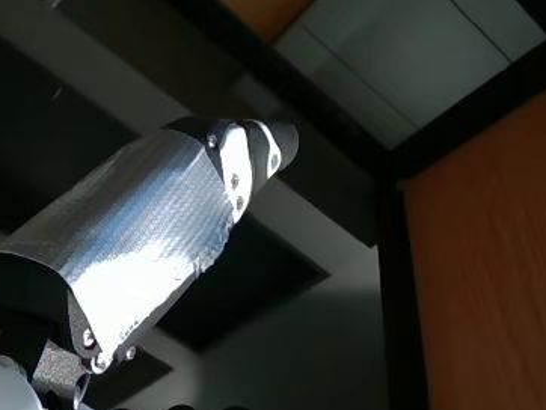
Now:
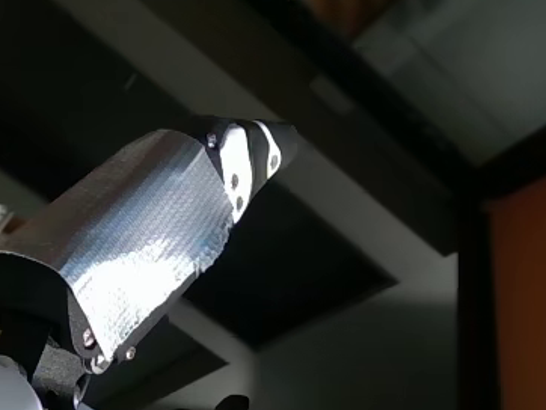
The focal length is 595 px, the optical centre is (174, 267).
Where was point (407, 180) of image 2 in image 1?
[331, 176]
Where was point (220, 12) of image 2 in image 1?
[142, 23]
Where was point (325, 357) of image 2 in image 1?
[266, 354]
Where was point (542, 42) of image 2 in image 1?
[441, 42]
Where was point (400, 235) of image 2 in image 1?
[328, 229]
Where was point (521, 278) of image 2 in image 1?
[433, 244]
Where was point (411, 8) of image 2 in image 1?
[321, 14]
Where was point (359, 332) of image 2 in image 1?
[297, 326]
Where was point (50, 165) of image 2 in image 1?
out of view
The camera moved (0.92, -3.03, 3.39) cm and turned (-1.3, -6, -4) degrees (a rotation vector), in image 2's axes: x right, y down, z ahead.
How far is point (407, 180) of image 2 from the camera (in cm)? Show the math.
Same point in image 1: (331, 176)
Lens distortion: small
Corrected for the turn = (331, 176) rotated by (1.3, 6, 4) degrees = (407, 173)
Shift in y = 173 - 180 = -7 px, too small to triangulate
Estimated depth ≈ 233.3 cm
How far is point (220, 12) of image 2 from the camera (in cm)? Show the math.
Same point in image 1: (142, 23)
Lens distortion: small
Corrected for the turn = (142, 23) rotated by (1.3, 6, 4) degrees = (222, 7)
Shift in y = 7 - 12 = -5 px, too small to triangulate
Estimated depth ≈ 222.0 cm
